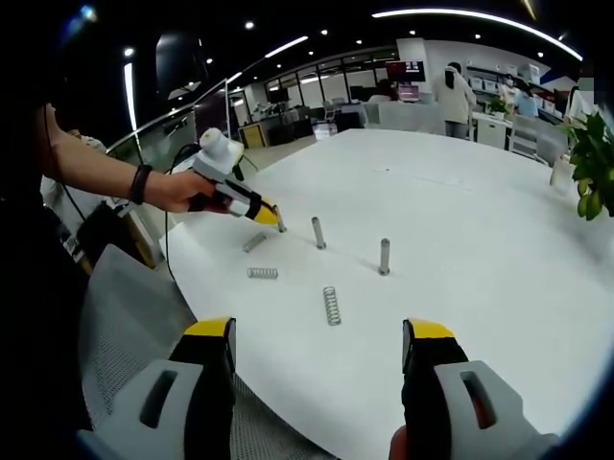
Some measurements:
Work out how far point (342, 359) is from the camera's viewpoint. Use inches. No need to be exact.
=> It's about 7 inches away.
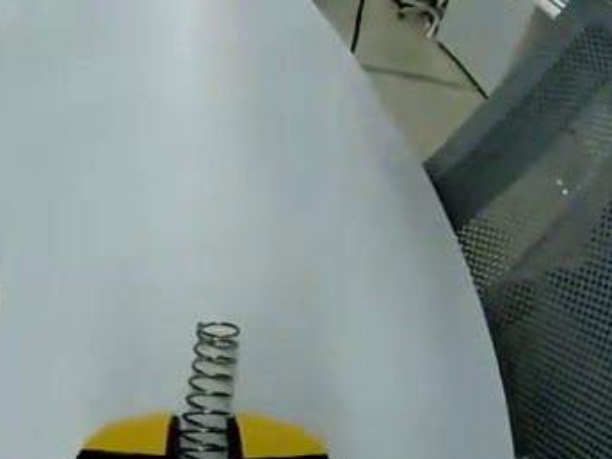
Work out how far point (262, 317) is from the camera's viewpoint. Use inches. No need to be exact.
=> It's about 6 inches away.
